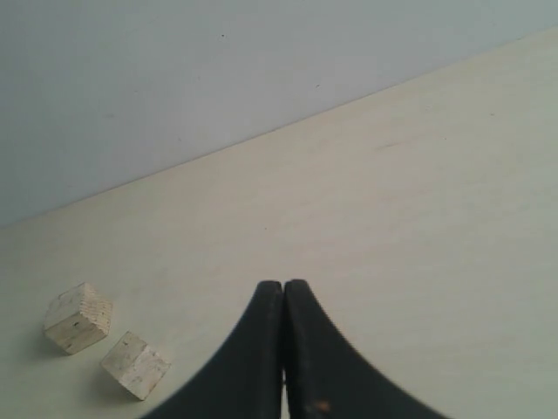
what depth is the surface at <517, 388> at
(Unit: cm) 27.6 cm
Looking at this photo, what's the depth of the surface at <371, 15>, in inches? 22.0 in
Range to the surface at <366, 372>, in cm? 7.3 cm
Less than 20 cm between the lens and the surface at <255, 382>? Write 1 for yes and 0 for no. 1
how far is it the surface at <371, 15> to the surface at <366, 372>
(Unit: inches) 22.0 in
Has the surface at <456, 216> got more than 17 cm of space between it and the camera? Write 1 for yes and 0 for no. 1
